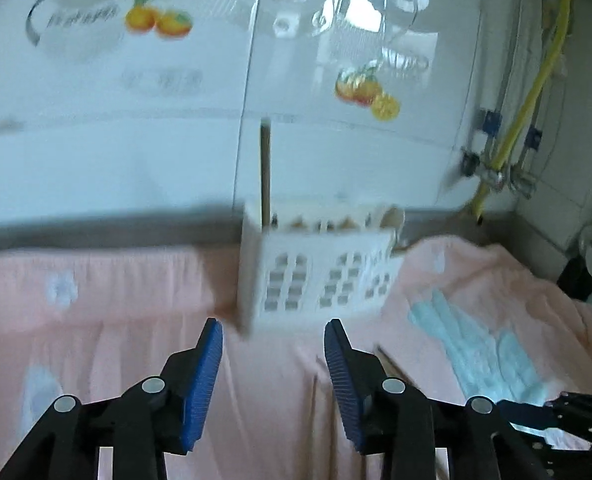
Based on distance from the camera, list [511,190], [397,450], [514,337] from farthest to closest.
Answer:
[511,190], [514,337], [397,450]

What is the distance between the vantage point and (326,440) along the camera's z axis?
23.9 centimetres

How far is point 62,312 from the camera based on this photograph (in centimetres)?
27.1

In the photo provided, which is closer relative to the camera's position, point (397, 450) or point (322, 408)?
point (397, 450)

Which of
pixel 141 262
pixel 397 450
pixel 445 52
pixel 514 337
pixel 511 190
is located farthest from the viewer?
pixel 511 190

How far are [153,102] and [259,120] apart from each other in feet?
0.367

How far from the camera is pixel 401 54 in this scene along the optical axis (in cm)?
31.5

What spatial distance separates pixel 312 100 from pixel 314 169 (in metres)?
0.084

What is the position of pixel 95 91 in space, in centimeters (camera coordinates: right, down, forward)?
(-18.7, -14.5, 22.0)

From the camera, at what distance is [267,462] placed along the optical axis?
210 millimetres

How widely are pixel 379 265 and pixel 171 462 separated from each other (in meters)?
0.287

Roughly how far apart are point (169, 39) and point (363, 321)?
1.283 ft

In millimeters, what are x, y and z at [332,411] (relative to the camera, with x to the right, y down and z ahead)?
(39, 169, 268)

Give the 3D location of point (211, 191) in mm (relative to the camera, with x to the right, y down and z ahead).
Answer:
(-93, -54, 328)

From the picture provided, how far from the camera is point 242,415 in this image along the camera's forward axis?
248mm

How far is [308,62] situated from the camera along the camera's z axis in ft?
0.940

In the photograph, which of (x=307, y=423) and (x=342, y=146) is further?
(x=342, y=146)

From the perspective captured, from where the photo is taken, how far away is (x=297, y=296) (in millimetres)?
312

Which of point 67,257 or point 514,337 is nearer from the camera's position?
point 67,257

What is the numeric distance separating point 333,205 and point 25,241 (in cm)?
36.1

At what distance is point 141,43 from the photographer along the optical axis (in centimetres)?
21.5

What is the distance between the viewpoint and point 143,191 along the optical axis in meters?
0.295

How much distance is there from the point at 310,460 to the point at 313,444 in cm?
1.8
